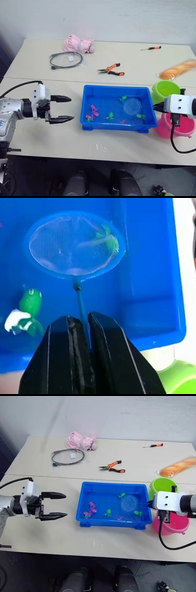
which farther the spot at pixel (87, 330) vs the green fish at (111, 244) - the green fish at (111, 244)
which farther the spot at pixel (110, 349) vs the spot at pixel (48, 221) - the spot at pixel (48, 221)
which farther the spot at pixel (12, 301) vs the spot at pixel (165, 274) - the spot at pixel (165, 274)
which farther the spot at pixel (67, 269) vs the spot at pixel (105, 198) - the spot at pixel (105, 198)
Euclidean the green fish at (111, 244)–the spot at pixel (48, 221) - 5 cm
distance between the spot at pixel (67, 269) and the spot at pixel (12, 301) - 6 cm
